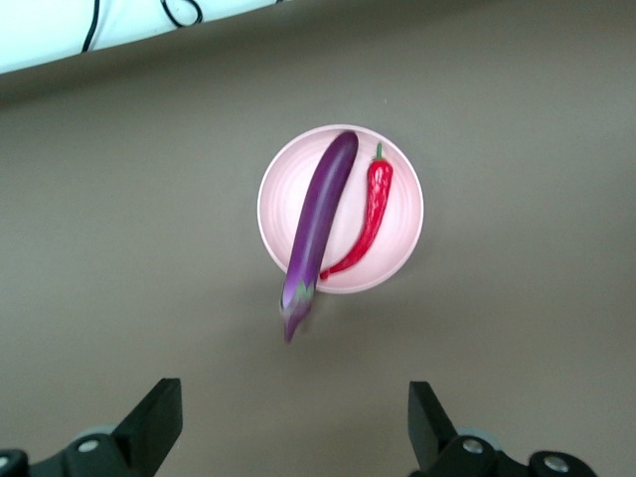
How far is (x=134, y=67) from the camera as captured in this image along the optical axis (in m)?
0.477

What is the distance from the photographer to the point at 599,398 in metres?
0.489

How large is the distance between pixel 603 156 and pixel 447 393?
353 millimetres

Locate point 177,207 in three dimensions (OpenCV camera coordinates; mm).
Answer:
(-182, -45, 487)

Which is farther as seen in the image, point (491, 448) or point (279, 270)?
point (279, 270)

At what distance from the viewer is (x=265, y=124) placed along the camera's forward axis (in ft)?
1.570

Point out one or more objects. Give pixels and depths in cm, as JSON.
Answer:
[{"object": "plate", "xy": [402, 194], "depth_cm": 46.8}]

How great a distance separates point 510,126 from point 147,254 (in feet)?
1.581

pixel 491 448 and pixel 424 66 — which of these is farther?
pixel 424 66

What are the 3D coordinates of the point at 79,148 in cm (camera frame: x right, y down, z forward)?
(-30.6, -12.0, 48.5)

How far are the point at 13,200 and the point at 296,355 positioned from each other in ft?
1.363

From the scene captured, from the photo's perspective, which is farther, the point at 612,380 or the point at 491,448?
the point at 612,380

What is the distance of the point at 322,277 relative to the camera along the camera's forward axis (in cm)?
47.2

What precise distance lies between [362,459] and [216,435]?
19.5cm

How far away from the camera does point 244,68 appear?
0.475 m

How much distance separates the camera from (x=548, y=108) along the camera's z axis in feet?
1.533

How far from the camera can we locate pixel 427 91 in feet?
1.543

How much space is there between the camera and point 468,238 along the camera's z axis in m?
0.481
